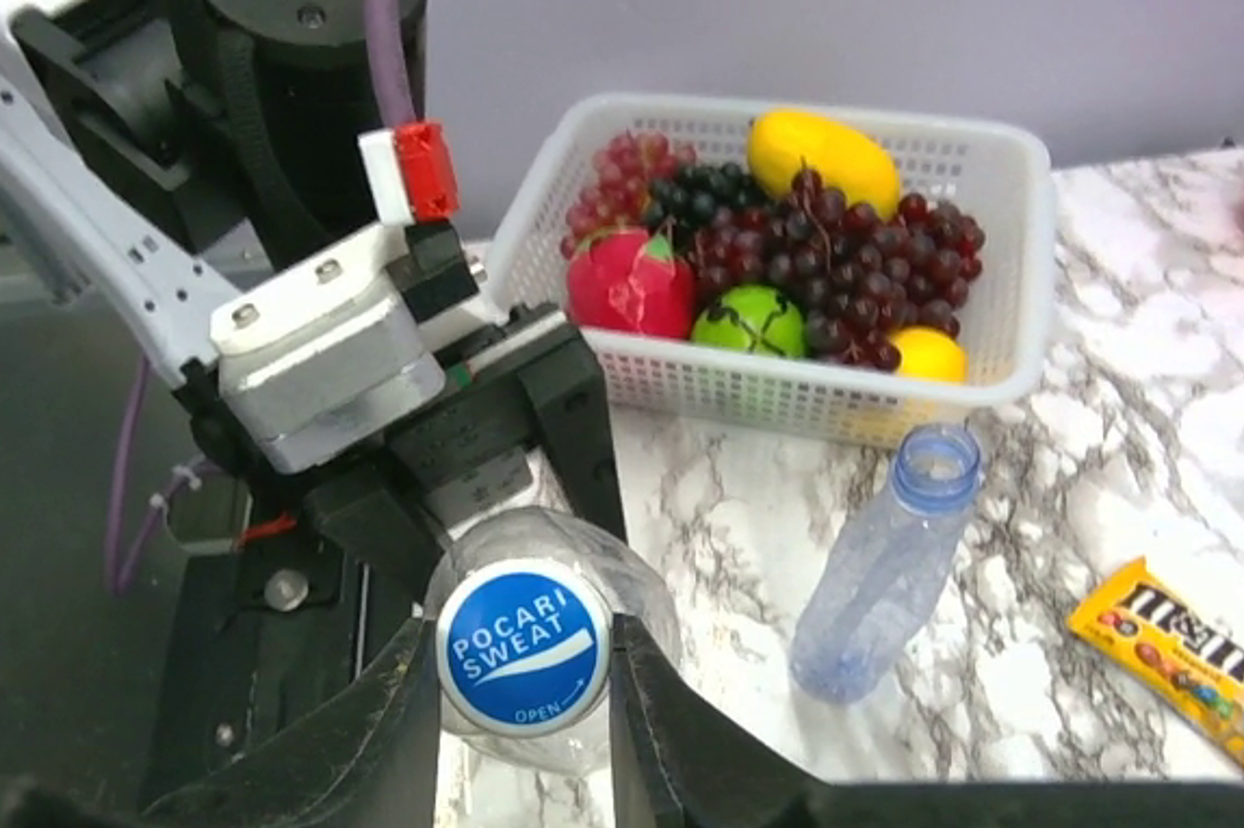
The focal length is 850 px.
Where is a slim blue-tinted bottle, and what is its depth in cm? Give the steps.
Position in the image: (878, 568)
Endpoints: (839, 538), (943, 586)
Size in the image = sqrt((943 - 839)^2 + (586 - 538)^2) = 115 px
Actual size: about 5.1 cm
Depth = focal length * actual size / size in the image = 850 * 5.1 / 115 = 37.7 cm
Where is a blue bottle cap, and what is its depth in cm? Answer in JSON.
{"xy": [525, 644], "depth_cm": 13.3}
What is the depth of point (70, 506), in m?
0.636
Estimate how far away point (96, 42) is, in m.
0.271
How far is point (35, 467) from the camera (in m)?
0.663
